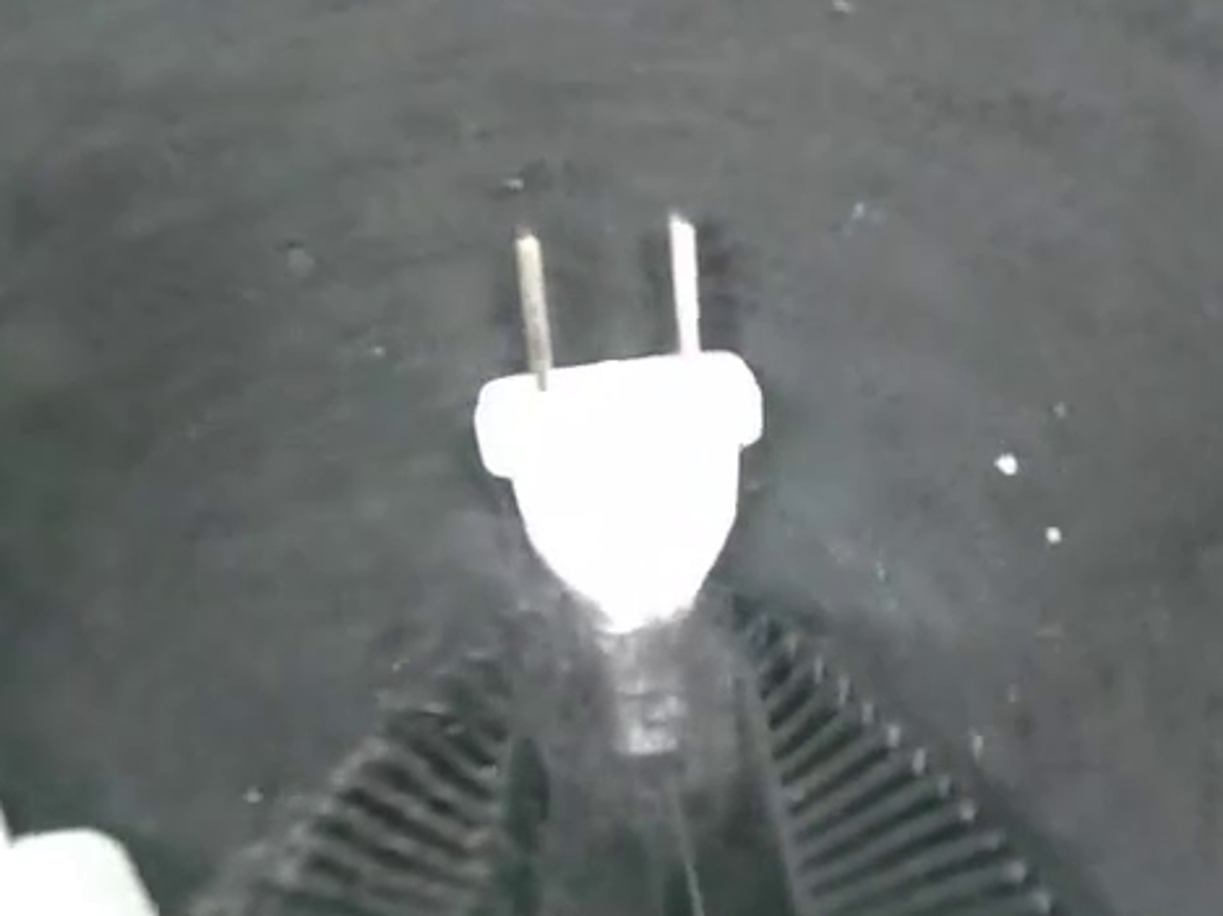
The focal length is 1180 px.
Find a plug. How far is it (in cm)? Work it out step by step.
Location: (619, 473)
Opposite edges: (489, 469), (745, 365)
Size in the image = sqrt((745 - 489)^2 + (469 - 365)^2) = 276 px
Actual size: about 2.4 cm
Depth = focal length * actual size / size in the image = 1180 * 2.4 / 276 = 10.3 cm
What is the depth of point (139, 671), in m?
0.111
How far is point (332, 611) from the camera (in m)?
0.111
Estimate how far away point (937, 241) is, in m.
0.104
